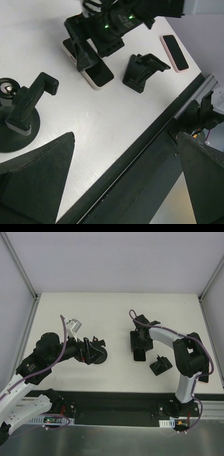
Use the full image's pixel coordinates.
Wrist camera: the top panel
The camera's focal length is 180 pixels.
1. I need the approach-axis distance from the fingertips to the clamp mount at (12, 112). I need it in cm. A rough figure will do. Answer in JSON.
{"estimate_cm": 4}
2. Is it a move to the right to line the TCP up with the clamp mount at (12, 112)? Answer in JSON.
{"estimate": false}
